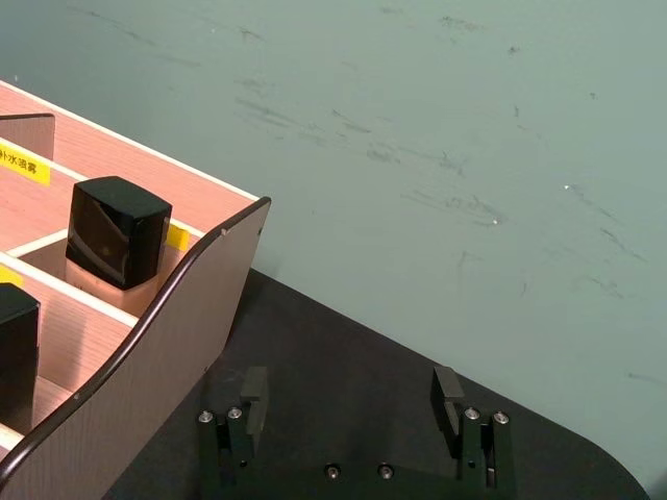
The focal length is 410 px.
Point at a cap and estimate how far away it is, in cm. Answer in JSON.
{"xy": [119, 221], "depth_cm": 17.9}
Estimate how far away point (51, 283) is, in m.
0.182
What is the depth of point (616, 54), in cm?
30.2
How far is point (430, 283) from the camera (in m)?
0.405
